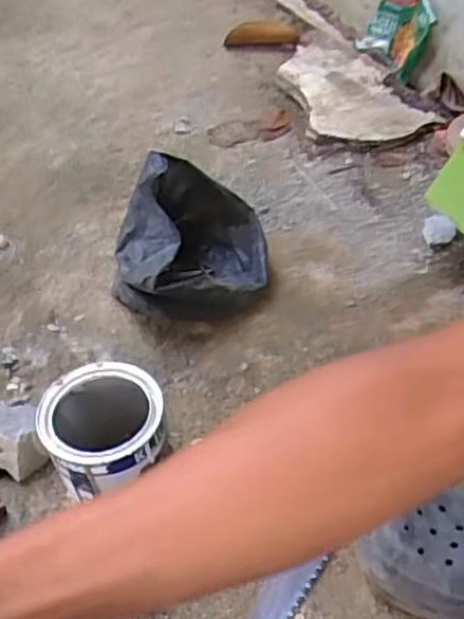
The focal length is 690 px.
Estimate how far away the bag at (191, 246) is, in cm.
82.8
